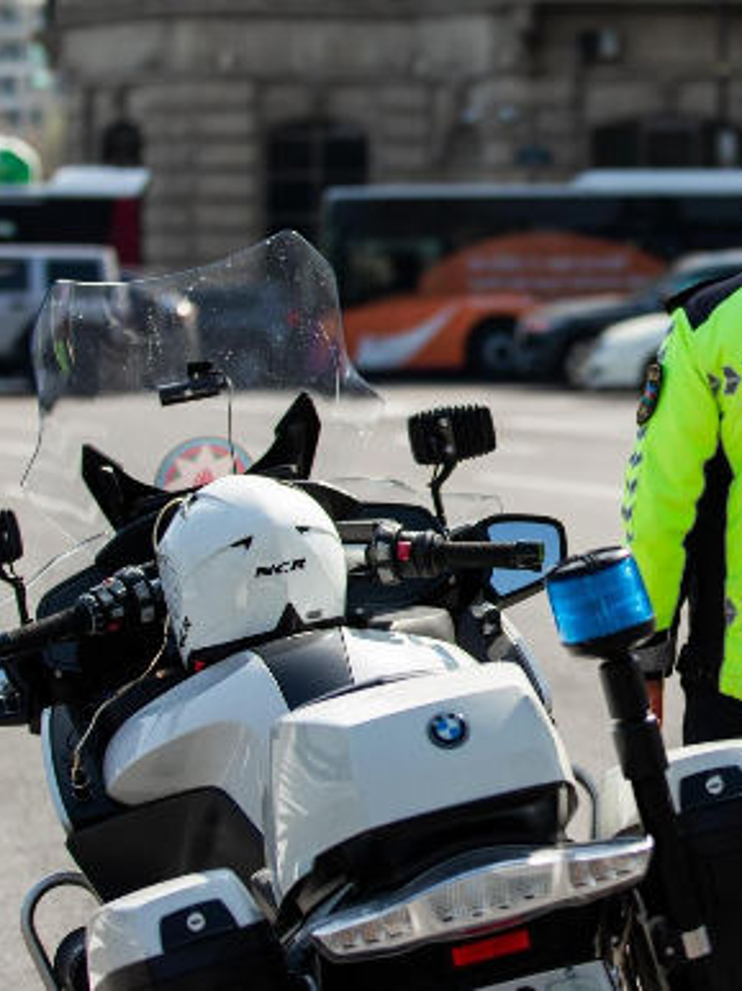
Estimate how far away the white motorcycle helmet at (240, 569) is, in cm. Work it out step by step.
Edges: (161, 587), (340, 535)
True span ≈ 27.0 cm
Span in the image = √((340 − 161)² + (587 − 535)²) = 186 px
Focal length ≈ 2500 px
Depth = focal length × true span ÷ span in the image = 2500 × 27.0 ÷ 186 = 362.9 cm
